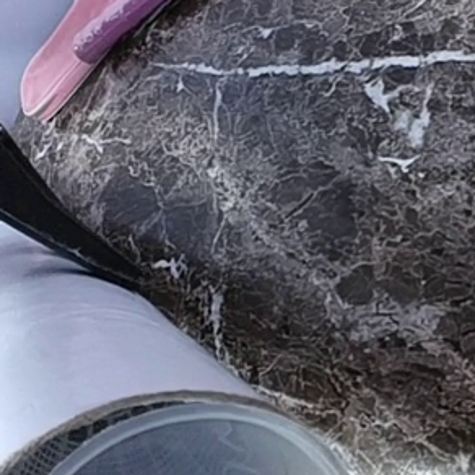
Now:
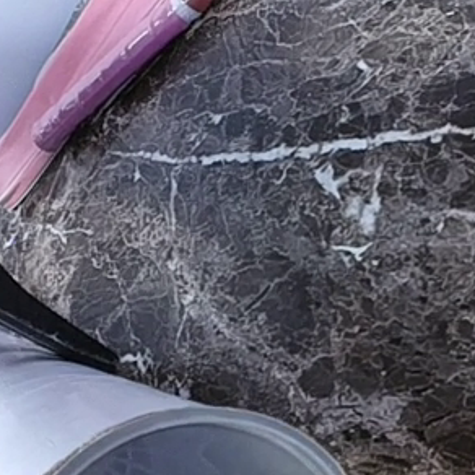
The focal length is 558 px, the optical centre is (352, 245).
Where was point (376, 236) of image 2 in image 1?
[424, 150]
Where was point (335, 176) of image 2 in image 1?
[385, 91]
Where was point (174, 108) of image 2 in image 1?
[222, 22]
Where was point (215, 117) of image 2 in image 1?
[264, 31]
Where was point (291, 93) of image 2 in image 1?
[344, 10]
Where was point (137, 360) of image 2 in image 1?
[170, 266]
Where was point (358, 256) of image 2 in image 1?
[405, 168]
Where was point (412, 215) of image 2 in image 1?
[461, 131]
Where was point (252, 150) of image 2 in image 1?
[302, 63]
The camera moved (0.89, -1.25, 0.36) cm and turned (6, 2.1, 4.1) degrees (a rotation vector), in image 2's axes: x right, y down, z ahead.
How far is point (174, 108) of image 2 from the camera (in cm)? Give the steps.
Same point in image 1: (222, 22)
Lens distortion: too large to triangulate
Estimated depth: about 32.3 cm
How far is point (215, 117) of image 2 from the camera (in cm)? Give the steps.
Same point in image 1: (264, 31)
Lens distortion: too large to triangulate
Estimated depth: about 29.3 cm
